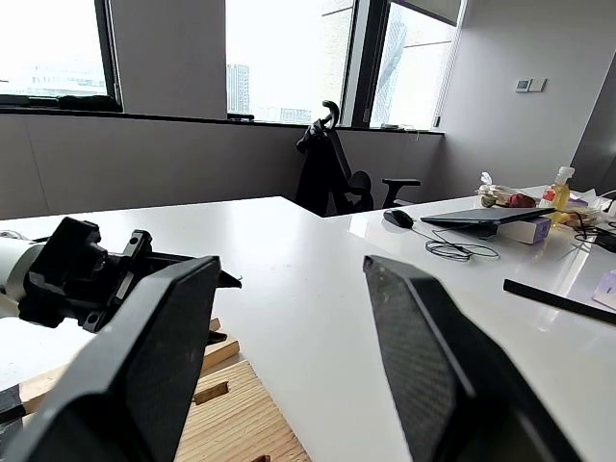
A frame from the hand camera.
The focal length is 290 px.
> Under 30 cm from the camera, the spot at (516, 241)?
no
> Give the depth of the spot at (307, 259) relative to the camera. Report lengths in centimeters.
about 61.7 cm
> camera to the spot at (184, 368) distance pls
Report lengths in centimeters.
about 7.7 cm
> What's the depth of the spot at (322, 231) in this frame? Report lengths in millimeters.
about 765 mm
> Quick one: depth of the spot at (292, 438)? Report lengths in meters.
about 0.258 m
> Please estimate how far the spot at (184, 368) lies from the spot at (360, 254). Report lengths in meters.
about 0.603 m
